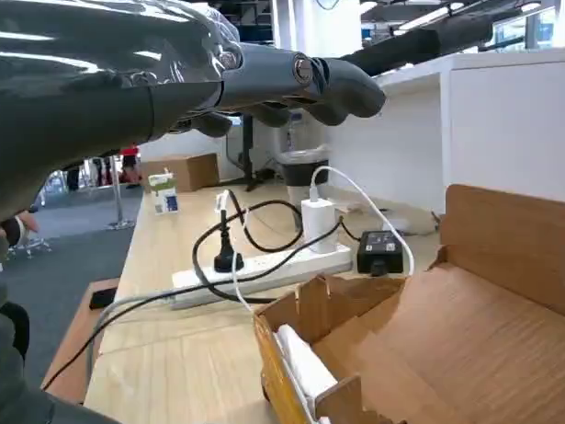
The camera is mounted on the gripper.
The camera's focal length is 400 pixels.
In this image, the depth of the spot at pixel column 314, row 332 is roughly 0.283m.
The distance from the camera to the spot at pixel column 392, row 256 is 0.498m.
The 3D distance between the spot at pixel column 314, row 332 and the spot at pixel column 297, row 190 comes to 0.448m.
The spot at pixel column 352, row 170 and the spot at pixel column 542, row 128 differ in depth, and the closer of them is the spot at pixel column 542, row 128.
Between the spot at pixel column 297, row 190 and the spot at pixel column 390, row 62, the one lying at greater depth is the spot at pixel column 297, row 190.
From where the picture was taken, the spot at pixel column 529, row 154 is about 0.482m away.
